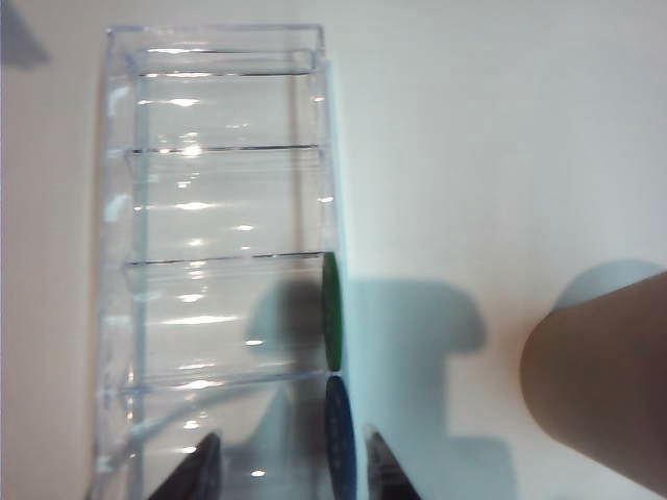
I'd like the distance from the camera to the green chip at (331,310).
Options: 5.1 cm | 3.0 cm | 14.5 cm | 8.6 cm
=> 14.5 cm
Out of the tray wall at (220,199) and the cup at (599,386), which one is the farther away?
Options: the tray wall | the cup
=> the tray wall
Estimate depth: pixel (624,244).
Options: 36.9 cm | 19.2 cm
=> 19.2 cm
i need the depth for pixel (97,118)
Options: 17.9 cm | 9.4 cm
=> 17.9 cm
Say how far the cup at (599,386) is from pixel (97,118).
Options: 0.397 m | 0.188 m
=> 0.188 m
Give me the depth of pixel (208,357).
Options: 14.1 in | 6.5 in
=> 6.5 in
